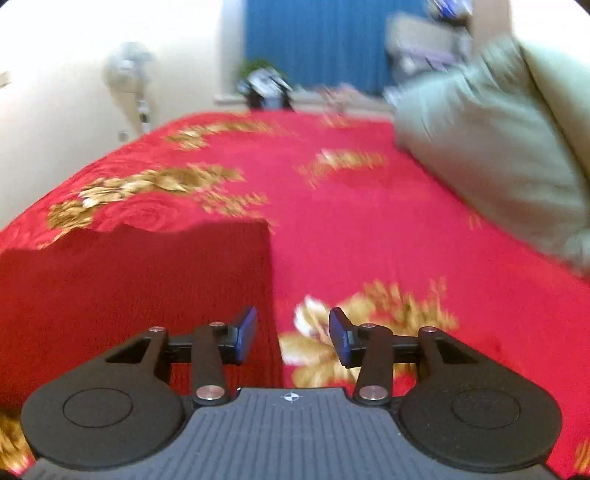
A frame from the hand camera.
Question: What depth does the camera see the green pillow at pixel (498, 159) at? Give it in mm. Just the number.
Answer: 436

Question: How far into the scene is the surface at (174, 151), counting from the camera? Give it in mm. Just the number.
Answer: 818

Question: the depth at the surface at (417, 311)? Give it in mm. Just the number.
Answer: 299

